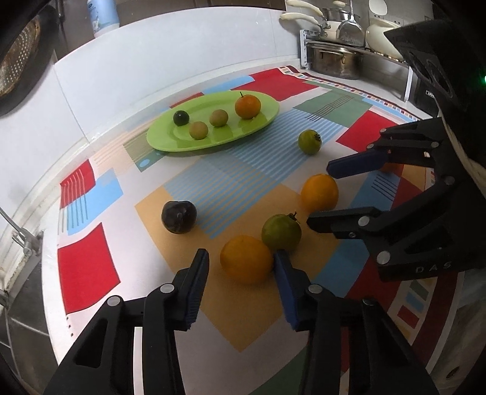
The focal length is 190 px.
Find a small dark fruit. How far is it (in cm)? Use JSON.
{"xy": [179, 215], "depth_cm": 14.4}
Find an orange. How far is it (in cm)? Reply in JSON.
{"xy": [245, 258], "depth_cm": 11.0}
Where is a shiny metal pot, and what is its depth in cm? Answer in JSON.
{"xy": [336, 62], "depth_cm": 40.8}
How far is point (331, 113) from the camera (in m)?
0.27
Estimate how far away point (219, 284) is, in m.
0.13
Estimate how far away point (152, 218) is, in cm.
17.4
